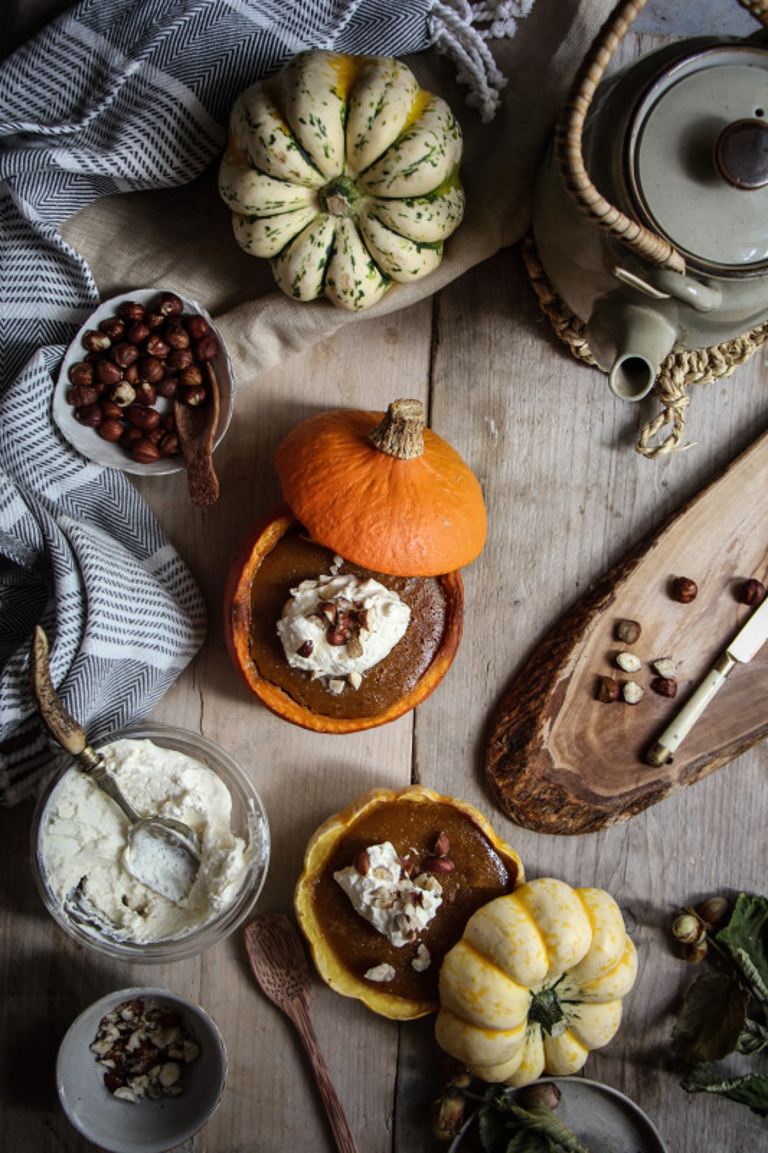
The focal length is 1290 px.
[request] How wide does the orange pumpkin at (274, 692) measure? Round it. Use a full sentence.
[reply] The orange pumpkin at (274, 692) is approximately 13 cm in width.
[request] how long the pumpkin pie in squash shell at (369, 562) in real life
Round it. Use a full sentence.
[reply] At full length, the pumpkin pie in squash shell at (369, 562) measures close to 19 cm.
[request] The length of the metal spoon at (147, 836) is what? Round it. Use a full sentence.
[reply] The maximum extent of the metal spoon at (147, 836) is roughly 17 cm.
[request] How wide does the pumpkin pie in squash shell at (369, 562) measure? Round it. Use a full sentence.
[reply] For the pumpkin pie in squash shell at (369, 562), the width is 13 cm.
